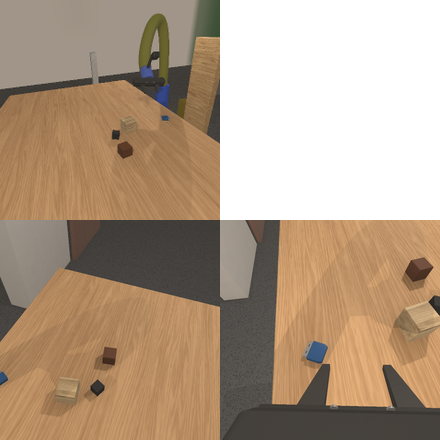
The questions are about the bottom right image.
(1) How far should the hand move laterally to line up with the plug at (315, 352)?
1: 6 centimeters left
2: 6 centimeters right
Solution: 1
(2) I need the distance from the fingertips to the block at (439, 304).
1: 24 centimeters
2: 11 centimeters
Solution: 1
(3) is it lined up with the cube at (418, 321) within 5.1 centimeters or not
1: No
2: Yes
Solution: 1
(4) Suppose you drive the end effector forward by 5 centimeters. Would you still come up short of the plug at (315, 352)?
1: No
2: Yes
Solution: 2
